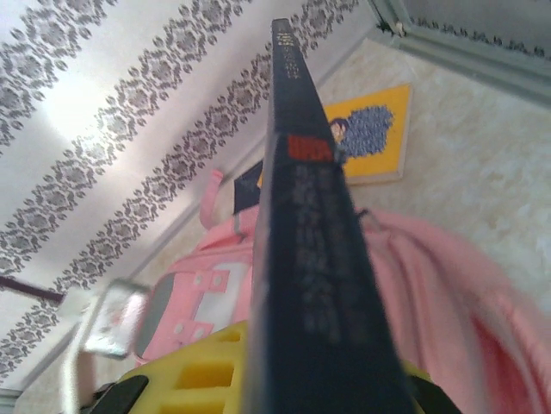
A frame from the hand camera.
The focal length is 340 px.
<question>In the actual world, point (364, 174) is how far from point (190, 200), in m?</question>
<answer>about 0.396 m</answer>
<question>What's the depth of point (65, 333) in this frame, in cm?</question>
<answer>about 78.7 cm</answer>
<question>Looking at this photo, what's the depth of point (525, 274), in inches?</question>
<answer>about 10.9 in</answer>
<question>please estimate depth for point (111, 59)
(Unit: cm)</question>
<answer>about 50.5 cm</answer>
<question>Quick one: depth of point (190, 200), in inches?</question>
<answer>about 27.1 in</answer>
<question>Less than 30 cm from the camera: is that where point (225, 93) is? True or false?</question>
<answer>false</answer>
